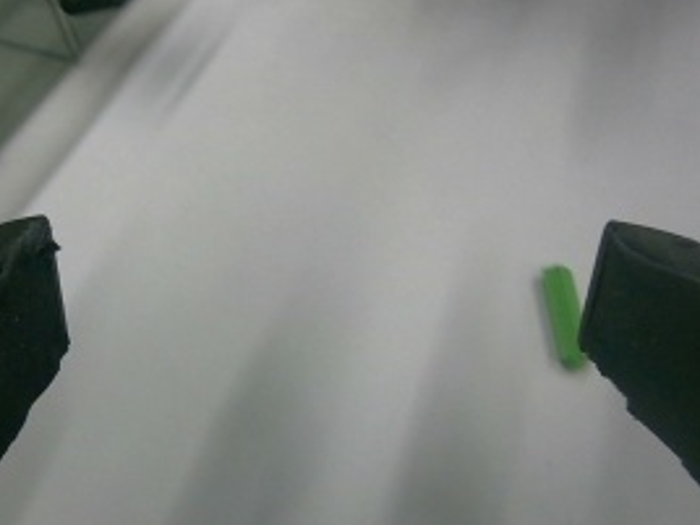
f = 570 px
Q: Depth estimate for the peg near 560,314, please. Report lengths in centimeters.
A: 14.1
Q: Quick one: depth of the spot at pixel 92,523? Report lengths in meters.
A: 0.114
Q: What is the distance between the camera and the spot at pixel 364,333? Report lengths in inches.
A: 5.5
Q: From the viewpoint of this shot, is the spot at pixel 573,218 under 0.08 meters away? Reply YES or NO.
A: NO
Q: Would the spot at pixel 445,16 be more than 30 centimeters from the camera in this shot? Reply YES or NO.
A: NO
